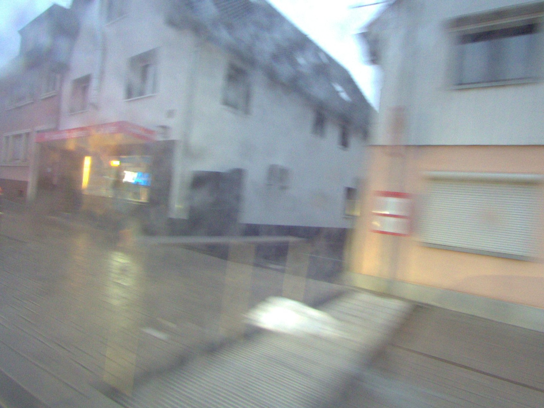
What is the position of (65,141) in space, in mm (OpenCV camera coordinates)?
(-7054, -2037, 11823)

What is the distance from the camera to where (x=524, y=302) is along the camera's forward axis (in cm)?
510

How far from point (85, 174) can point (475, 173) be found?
12413 millimetres

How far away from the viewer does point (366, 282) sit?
6454 millimetres

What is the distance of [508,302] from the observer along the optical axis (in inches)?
204

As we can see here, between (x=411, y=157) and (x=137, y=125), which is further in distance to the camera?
(x=137, y=125)

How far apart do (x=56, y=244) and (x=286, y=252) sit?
7469 mm

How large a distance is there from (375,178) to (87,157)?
420 inches

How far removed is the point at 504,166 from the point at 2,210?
959cm

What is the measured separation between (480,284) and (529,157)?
2103 mm

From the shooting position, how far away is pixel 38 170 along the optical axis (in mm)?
16341

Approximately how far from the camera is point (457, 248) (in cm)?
567

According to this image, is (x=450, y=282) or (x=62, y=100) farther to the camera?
(x=62, y=100)

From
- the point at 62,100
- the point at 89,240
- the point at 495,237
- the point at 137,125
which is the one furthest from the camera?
the point at 62,100

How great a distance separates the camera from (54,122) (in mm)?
14821

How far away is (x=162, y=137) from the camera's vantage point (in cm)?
929

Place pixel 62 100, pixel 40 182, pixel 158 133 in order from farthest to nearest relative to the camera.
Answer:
pixel 40 182
pixel 62 100
pixel 158 133

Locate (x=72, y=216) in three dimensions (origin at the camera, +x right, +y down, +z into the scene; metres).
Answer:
(-7.38, 0.45, 12.69)

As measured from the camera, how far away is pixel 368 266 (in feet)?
21.3

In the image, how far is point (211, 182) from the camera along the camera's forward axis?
29.8 ft

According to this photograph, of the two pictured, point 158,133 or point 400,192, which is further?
point 158,133

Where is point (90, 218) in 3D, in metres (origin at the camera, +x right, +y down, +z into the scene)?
(-6.08, 0.48, 11.52)

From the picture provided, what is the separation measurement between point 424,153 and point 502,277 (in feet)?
7.81
